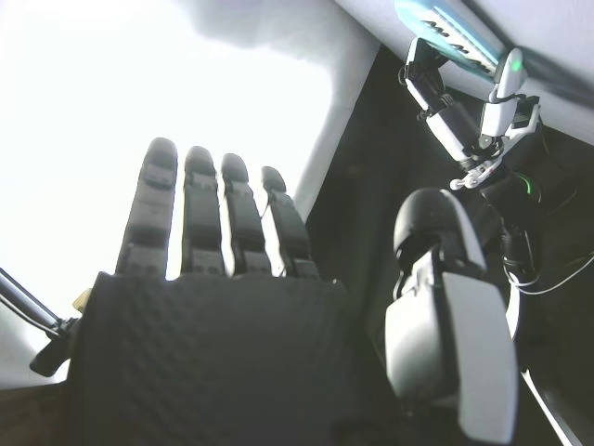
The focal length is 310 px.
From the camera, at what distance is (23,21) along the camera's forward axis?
0.367 m

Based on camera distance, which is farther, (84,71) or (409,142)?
(409,142)

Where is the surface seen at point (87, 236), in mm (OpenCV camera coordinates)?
(-398, -16, 554)

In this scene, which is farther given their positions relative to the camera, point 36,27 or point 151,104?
point 151,104

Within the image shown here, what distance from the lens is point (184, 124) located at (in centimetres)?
58.8

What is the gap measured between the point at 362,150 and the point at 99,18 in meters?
0.760

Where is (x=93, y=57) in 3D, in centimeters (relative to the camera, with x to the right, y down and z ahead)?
(-31.2, -27.5, 43.8)

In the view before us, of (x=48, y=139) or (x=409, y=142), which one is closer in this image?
(x=48, y=139)

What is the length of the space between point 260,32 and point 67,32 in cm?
33.6

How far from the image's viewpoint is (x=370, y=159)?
101.1cm

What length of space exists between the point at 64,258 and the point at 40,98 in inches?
10.56

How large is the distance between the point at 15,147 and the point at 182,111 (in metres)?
0.261

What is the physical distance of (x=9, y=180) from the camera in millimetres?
434

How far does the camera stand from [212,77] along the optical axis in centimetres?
58.2

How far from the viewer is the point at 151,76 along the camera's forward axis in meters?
0.508

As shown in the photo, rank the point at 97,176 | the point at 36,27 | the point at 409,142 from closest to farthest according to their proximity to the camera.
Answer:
the point at 36,27 → the point at 97,176 → the point at 409,142

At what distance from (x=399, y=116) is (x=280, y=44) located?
1.651 feet

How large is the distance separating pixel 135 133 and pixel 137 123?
0.060 ft

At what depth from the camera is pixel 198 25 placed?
518mm

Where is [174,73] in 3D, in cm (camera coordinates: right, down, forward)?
(-23.1, -29.8, 53.1)

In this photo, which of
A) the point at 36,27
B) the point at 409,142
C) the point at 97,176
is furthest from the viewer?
the point at 409,142

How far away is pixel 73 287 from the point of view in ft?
1.887

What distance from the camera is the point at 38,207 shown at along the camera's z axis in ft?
1.564
